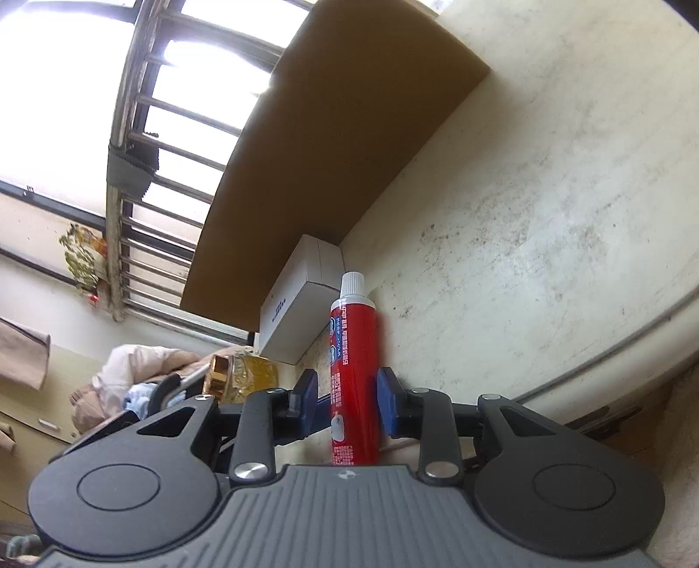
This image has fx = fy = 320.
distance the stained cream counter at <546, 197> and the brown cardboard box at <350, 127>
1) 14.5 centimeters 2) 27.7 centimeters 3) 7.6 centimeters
1
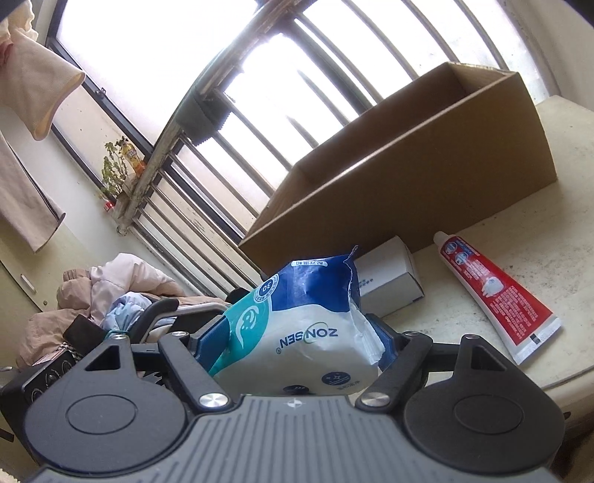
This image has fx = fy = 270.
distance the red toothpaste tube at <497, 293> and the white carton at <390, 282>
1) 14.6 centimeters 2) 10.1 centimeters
2
